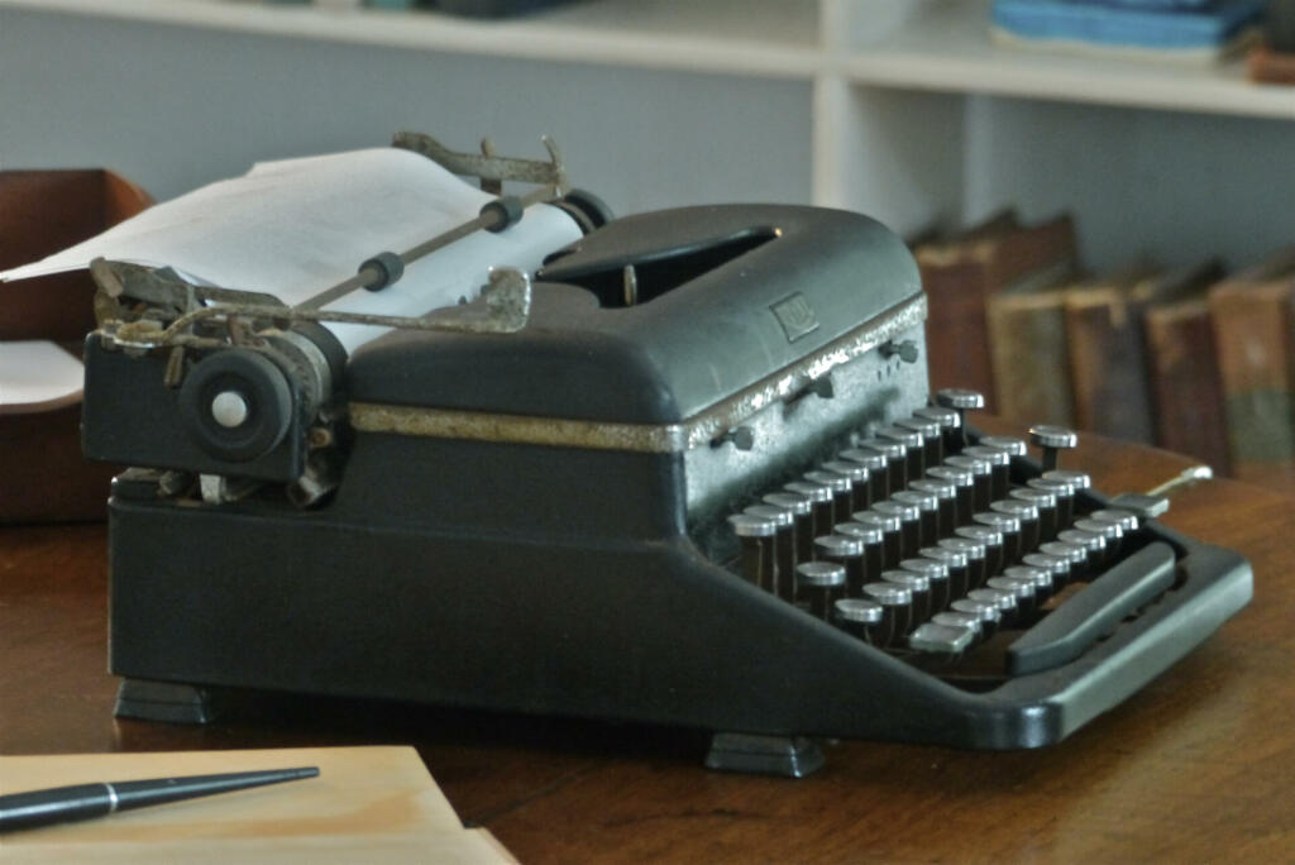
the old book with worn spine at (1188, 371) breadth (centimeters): 4.0
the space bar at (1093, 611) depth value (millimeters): 1117
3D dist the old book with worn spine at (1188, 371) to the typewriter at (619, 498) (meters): 0.998
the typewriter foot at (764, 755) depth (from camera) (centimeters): 108.7
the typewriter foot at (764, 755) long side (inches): 1.5
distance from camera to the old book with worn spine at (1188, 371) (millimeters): 2019
